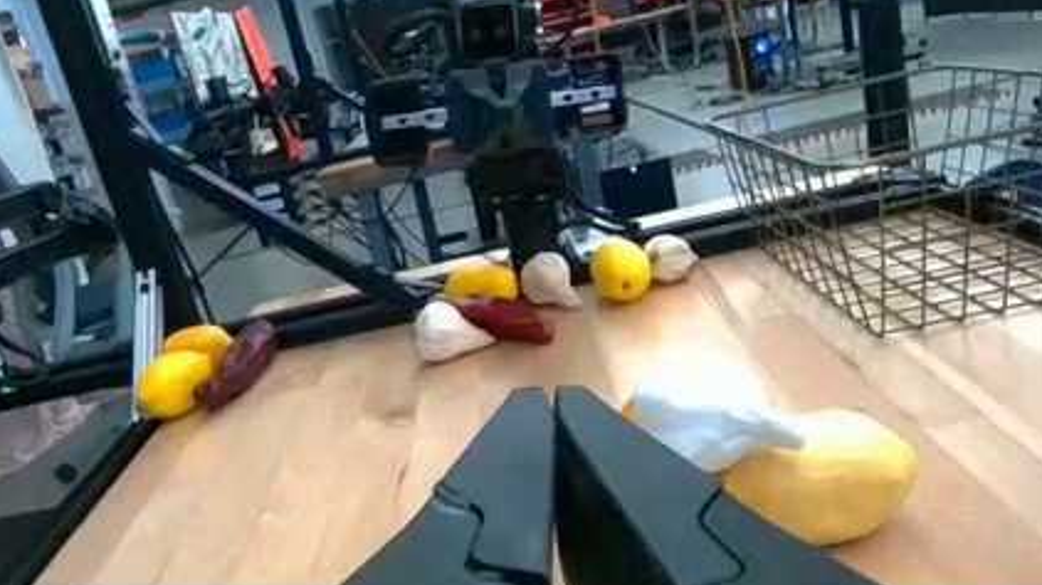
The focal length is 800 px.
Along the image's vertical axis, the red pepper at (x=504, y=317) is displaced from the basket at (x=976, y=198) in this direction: down.
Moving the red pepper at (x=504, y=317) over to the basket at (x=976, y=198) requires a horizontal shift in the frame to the right.
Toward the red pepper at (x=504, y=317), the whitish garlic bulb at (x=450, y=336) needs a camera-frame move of 45 millimetres right, 16 millimetres up and 15 millimetres forward.
